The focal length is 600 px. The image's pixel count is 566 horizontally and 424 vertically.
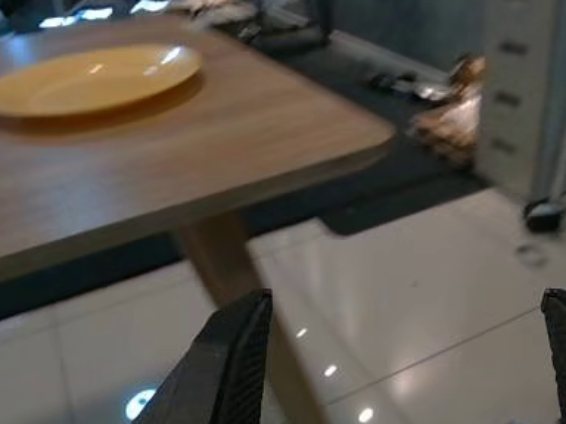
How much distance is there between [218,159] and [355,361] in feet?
2.95

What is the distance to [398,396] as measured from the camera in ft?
3.71

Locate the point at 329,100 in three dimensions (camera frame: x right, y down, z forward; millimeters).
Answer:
(39, -92, 499)

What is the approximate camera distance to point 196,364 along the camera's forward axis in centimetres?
8.3

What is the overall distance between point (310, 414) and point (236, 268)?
0.21 meters

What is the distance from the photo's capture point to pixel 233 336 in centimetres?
8.8

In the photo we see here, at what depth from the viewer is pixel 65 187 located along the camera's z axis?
0.42 m

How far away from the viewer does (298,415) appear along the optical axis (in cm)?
62.5

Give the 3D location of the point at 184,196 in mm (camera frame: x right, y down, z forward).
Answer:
(-60, -9, 379)

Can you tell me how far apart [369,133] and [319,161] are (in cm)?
5.7

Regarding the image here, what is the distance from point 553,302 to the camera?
10.7 cm

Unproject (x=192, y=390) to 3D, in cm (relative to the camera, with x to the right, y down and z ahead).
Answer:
(-1.2, 2.3, 7.8)

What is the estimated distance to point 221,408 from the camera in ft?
0.25

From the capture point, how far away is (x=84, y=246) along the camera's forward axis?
0.36m

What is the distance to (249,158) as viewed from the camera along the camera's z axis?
418mm

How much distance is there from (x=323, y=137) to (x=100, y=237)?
167 millimetres
